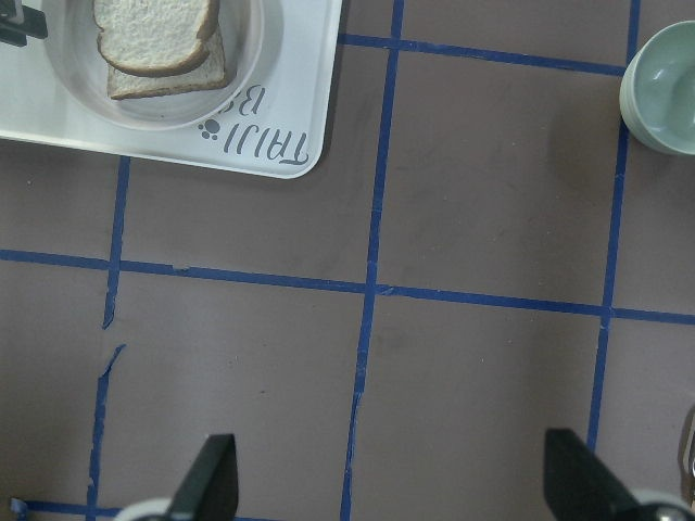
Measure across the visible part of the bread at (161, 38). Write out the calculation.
Real size ~ 9.4 cm
Edges: (98, 38), (209, 38)
Size in pixels = 209 - 98 = 111 px
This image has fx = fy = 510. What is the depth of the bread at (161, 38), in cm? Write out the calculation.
Distance from the camera = focal length * real size / size in pixels = 510 * 9.4 / 111 = 43.2 cm
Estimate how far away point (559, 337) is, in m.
0.502
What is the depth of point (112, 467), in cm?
48.1
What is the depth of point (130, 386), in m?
0.479
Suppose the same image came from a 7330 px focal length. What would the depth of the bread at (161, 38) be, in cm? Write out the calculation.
Distance from the camera = focal length * real size / size in pixels = 7330 * 9.4 / 111 = 620.7 cm
